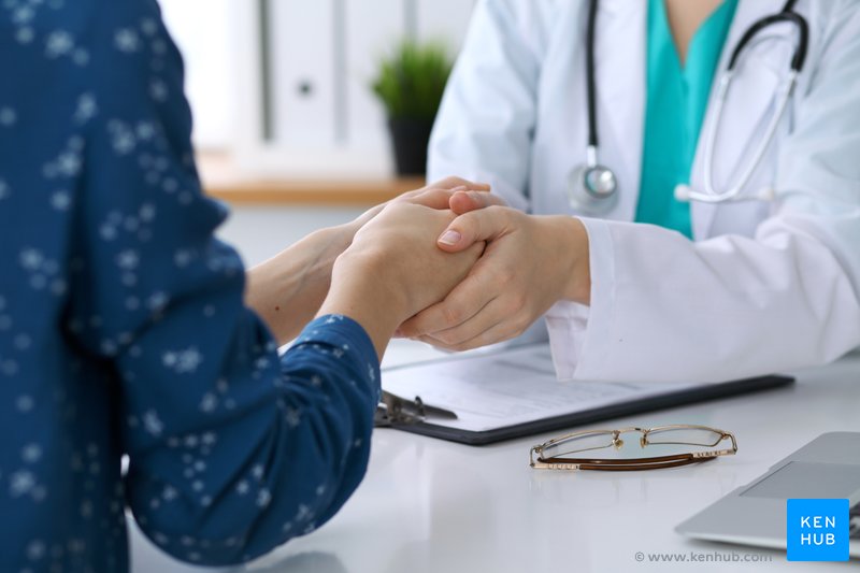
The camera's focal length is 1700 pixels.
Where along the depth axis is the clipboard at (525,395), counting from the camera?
120 centimetres
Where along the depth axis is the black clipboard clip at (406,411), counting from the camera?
115 centimetres
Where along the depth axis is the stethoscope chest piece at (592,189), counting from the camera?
147 centimetres
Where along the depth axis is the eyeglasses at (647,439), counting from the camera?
105 centimetres
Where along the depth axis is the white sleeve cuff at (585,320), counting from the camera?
121 centimetres
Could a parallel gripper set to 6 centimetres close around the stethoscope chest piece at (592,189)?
yes
